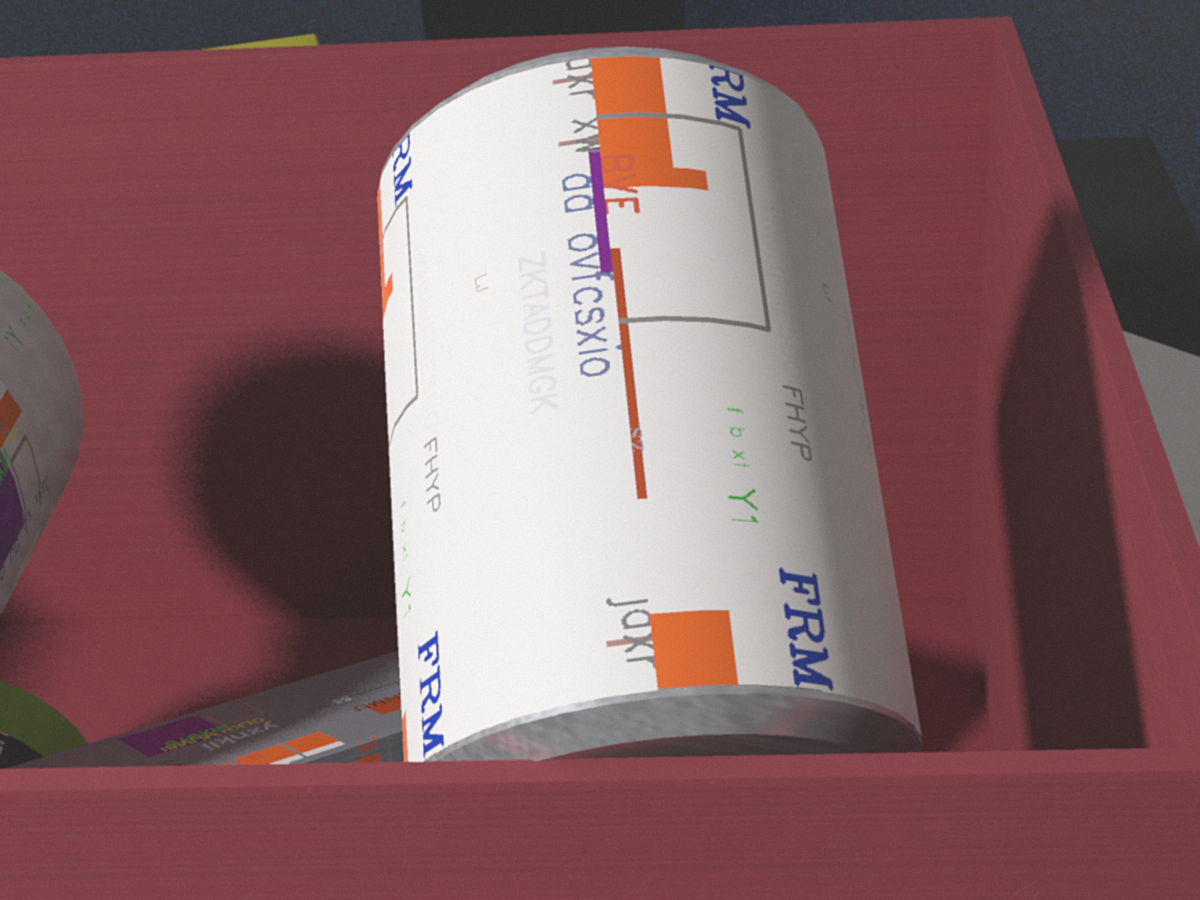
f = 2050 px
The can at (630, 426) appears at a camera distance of 278 mm.
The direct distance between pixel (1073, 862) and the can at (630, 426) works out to 82 mm.
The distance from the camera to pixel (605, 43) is 478 mm.
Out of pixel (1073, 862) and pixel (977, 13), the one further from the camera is pixel (977, 13).
